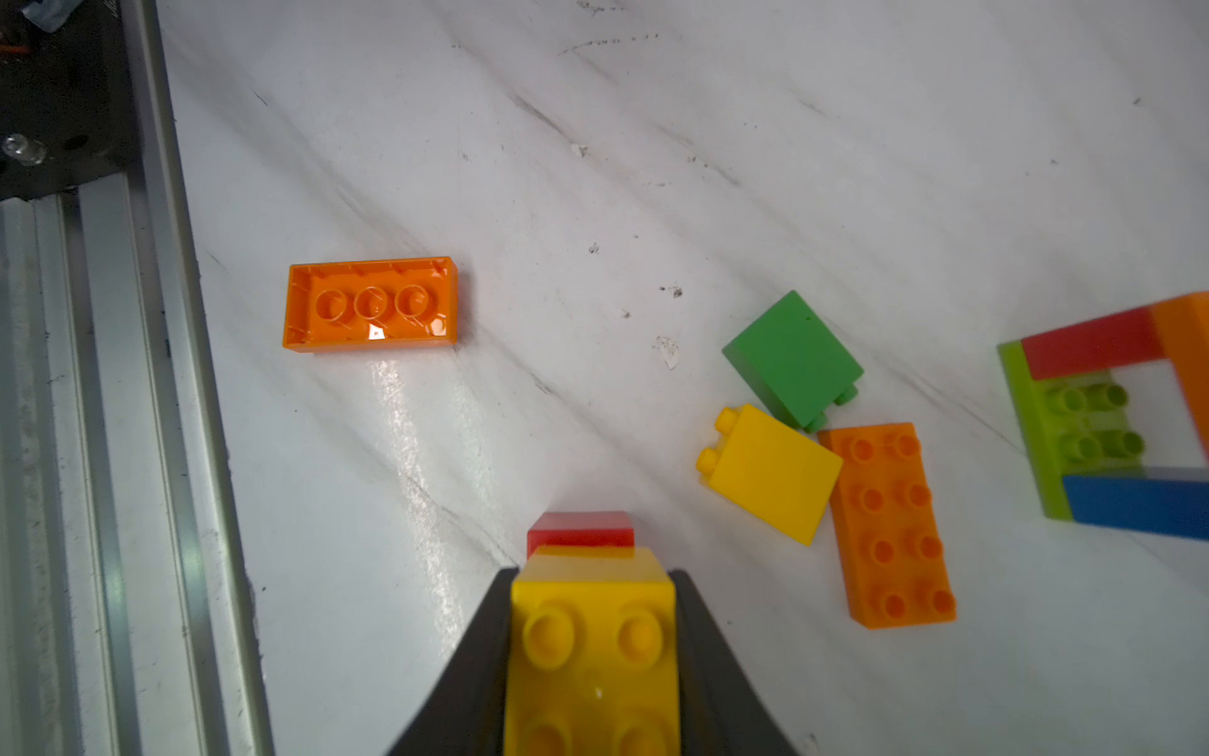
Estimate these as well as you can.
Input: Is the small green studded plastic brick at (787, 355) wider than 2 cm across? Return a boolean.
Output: True
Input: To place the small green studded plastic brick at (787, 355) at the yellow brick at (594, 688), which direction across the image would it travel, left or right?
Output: Left
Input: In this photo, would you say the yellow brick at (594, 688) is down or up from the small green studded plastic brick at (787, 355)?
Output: Down
